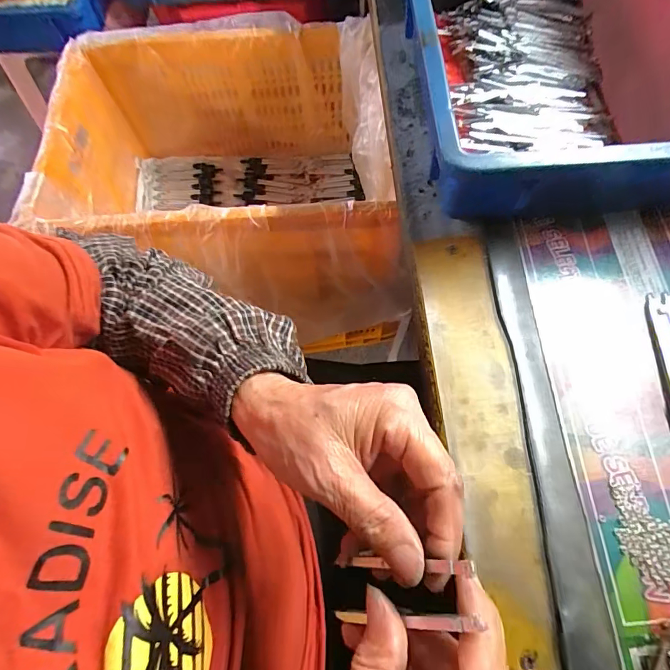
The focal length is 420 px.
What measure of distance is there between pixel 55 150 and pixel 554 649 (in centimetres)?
72.6

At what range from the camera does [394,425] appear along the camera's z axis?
0.185m

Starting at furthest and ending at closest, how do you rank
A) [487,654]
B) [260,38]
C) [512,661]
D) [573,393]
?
[260,38] > [573,393] > [512,661] > [487,654]

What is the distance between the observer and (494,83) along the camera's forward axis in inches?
14.73

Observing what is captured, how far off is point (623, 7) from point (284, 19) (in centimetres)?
47.0

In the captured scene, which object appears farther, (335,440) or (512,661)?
(512,661)

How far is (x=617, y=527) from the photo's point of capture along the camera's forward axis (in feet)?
0.830

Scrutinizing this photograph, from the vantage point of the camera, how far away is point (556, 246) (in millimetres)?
335

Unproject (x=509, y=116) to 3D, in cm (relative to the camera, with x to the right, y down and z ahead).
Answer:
(15.0, -18.7, 36.0)

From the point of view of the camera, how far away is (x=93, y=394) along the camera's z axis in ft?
0.753

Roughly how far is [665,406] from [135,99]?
2.790ft

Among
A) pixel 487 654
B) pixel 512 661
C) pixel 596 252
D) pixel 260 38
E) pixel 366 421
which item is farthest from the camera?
pixel 260 38

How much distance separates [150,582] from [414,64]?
0.473 metres

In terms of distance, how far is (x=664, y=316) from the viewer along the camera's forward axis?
0.302 metres

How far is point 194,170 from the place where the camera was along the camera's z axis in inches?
32.81

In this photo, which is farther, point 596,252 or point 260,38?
point 260,38

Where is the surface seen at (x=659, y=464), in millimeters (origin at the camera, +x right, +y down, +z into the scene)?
(209, 84, 268)

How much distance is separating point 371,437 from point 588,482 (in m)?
0.170

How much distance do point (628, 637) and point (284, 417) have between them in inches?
9.08

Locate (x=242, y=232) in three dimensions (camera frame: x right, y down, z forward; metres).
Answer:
(-0.115, -0.128, 0.529)

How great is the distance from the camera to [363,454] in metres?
0.192

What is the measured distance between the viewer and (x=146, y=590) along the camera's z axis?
0.204 metres

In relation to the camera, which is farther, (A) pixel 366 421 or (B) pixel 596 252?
(B) pixel 596 252
